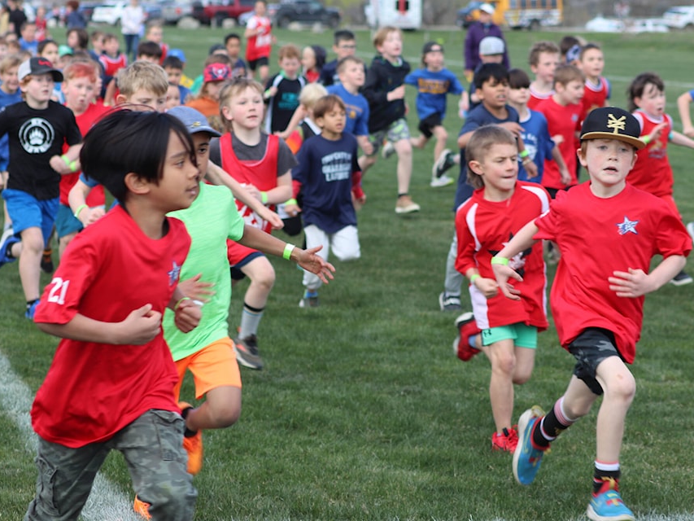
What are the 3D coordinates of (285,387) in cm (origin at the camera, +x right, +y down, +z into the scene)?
(-40, 83, 1382)

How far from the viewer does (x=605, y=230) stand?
9.62 m

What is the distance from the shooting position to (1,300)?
17862mm

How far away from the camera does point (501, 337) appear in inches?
459

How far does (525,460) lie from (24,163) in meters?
7.13

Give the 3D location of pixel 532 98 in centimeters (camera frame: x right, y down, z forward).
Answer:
(182, -159, 2072)

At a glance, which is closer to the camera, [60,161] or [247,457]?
[247,457]

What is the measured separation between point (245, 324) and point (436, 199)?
47.8ft

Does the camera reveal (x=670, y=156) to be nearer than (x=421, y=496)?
No

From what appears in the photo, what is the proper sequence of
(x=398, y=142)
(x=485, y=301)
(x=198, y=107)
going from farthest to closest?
(x=398, y=142) → (x=198, y=107) → (x=485, y=301)

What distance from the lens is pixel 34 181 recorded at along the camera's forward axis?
16.4 meters

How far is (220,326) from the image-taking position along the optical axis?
32.8 feet

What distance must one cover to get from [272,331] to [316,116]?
78.3 inches

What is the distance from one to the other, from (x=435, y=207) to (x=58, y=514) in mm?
20700

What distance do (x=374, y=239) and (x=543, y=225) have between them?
13.9m

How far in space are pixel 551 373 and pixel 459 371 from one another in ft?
2.09

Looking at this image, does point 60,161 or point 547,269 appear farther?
point 547,269

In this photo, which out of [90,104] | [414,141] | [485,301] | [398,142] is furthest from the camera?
[414,141]

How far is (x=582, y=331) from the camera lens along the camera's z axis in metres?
9.62

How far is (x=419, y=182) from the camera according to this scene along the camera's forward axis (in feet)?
106

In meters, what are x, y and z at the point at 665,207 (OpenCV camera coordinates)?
(1.46, -0.24, 9.68)

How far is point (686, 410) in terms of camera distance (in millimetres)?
12928

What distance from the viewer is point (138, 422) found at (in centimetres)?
727
